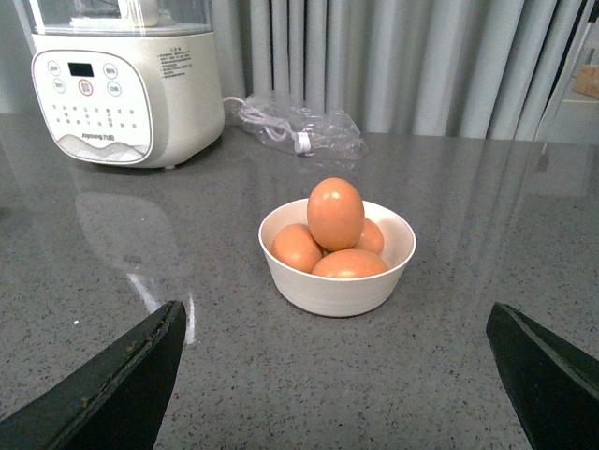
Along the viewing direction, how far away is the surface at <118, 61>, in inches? 16.0 inches
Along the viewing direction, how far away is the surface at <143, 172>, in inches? 19.9 inches
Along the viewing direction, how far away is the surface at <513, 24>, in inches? 22.3 inches
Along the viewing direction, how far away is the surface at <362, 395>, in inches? 8.6 inches
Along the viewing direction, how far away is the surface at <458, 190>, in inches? 18.6 inches
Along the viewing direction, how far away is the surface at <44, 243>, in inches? 14.1 inches
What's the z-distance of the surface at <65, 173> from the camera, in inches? 19.9 inches
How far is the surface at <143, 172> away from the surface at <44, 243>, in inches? 7.0 inches
